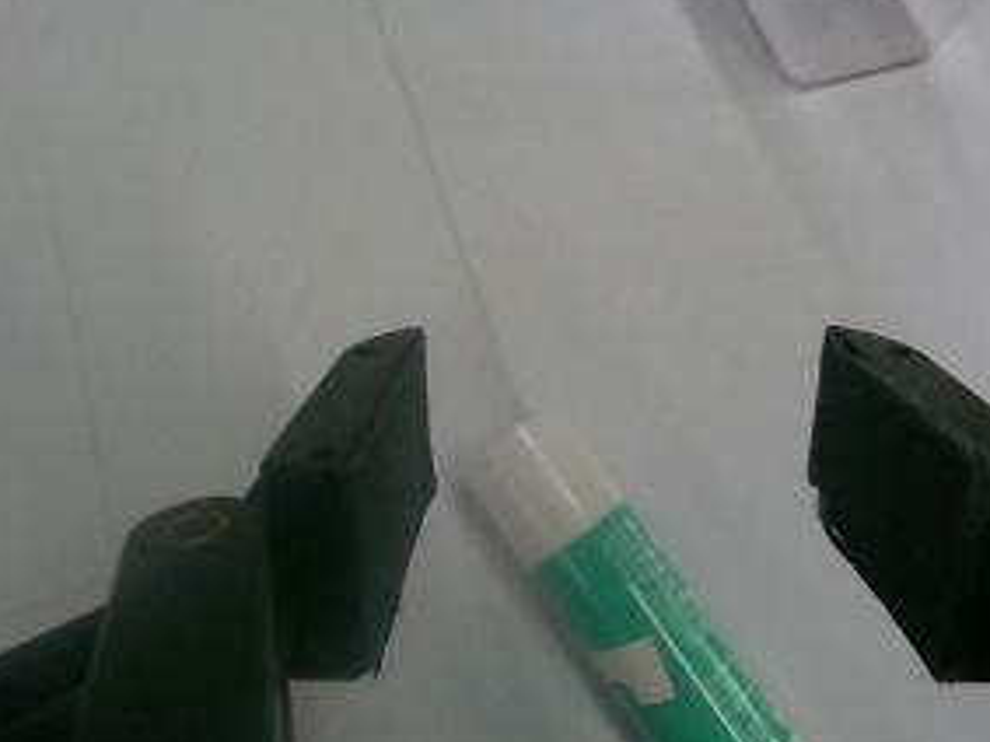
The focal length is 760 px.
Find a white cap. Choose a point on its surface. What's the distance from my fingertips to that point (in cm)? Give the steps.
Where the fingertips would meet: pixel (614, 385), depth ~ 11.2 cm
White cap: pixel (543, 484), depth ~ 16.0 cm
Ahead = object depth - fingertip depth = 16.0 - 11.2 = 4.8 cm
Right of the fingertips ~ -1.1 cm
Down from the fingertips ~ 2.4 cm
Distance = sqrt(ahead**2 + right**2 + down**2) = sqrt(4.8**2 + (-1.1)**2 + 2.4**2) = 5.5 cm
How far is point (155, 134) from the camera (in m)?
0.20
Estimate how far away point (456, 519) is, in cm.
17.6
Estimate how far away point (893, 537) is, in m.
0.08
